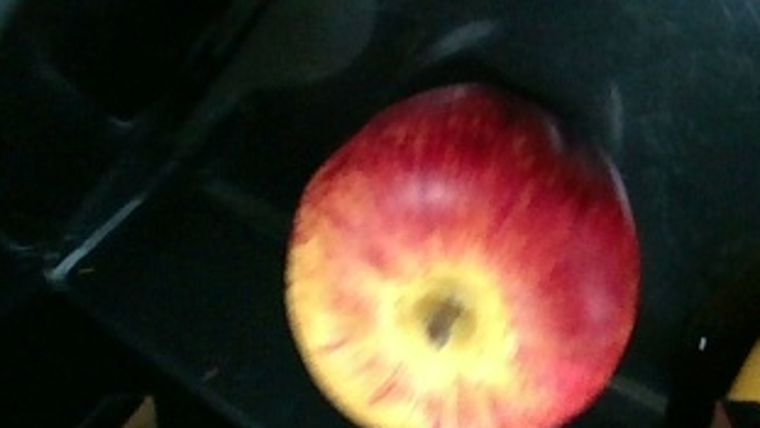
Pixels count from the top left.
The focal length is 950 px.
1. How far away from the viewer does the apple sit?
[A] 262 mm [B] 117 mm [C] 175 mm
[C] 175 mm
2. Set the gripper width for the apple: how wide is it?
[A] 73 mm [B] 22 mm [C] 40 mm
[A] 73 mm
